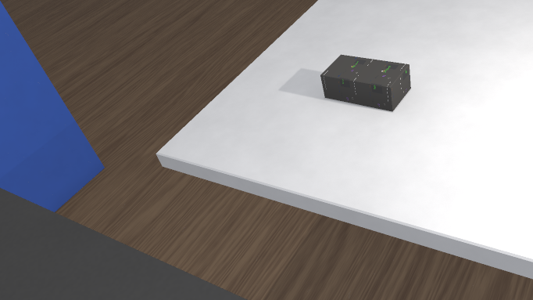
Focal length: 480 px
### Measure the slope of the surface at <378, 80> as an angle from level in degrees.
1

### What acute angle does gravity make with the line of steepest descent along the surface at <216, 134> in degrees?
90

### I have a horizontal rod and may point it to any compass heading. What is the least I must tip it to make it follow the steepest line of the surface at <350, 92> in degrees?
90

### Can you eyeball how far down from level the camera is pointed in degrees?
38

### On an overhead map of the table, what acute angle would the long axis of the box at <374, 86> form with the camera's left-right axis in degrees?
37

